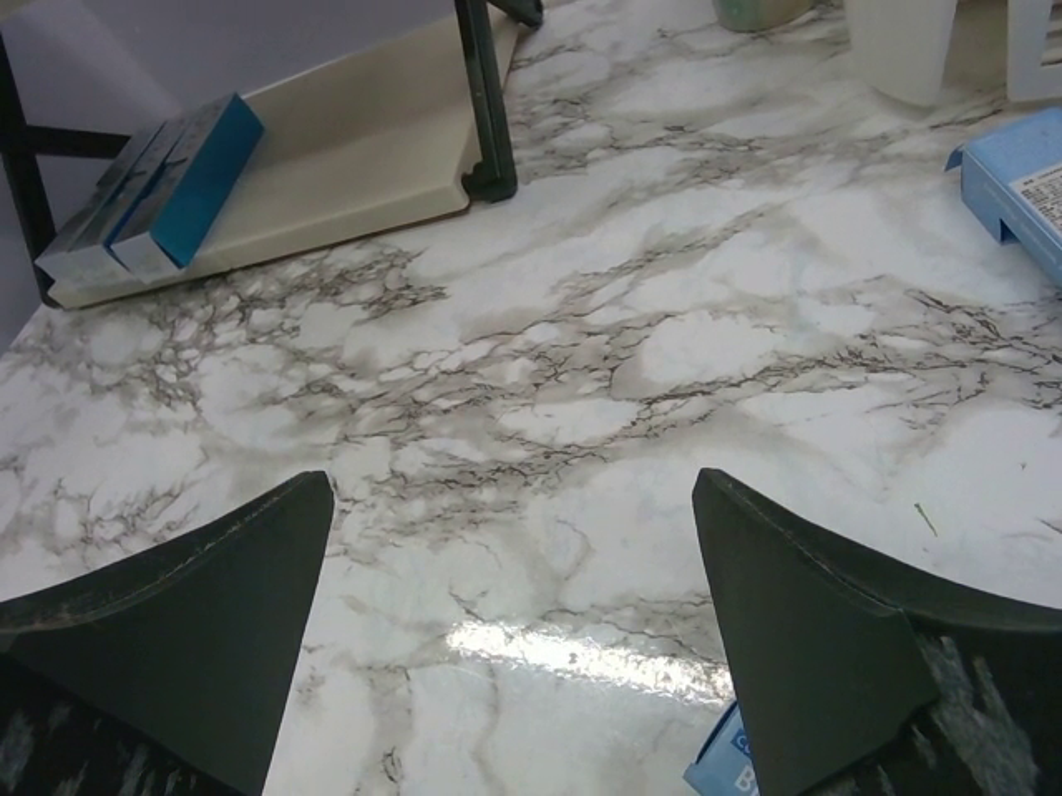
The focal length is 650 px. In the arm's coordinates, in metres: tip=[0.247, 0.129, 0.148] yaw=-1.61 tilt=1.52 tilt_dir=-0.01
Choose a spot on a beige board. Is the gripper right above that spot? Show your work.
Beige board: pixel (367, 150)
Going straight down, the gripper lands at: (664, 646)
Offset right in the picture ≈ -0.179 m
Offset up in the picture ≈ 0.389 m
Picture right, in the arm's axes = (cos(yaw), sin(yaw)) = (cos(-1.61), sin(-1.61)) = (-0.039, -0.999)
Picture up, in the arm's axes = (-sin(yaw), cos(yaw)) = (0.999, -0.039)
Move = offset right · picture right + offset up · picture up = -0.179 · (-0.039, -0.999) + 0.389 · (0.999, -0.039) = (0.396, 0.164) m
Goal = tip + move = (0.247, 0.129) + (0.396, 0.164) = (0.643, 0.293) m
Distance to move = √(0.396² + 0.164²) = 0.429 m
Lined up (within 0.02 m)? 0.429 ≥ 0.02, so no
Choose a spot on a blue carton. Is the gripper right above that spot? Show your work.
Blue carton: pixel (1013, 166)
Going straight down, the gripper lands at: (664, 646)
Offset right in the picture ≈ 0.174 m
Offset up in the picture ≈ 0.158 m
Picture right, in the arm's axes = (cos(yaw), sin(yaw)) = (cos(-1.61), sin(-1.61)) = (-0.039, -0.999)
Picture up, in the arm's axes = (-sin(yaw), cos(yaw)) = (0.999, -0.039)
Move = offset right · picture right + offset up · picture up = 0.174 · (-0.039, -0.999) + 0.158 · (0.999, -0.039) = (0.151, -0.180) m
Goal = tip + move = (0.247, 0.129) + (0.151, -0.180) = (0.398, -0.051) m
Distance to move = √(0.151² + (-0.180)²) = 0.235 m
Lined up (within 0.02 m)? 0.235 ≥ 0.02, so no
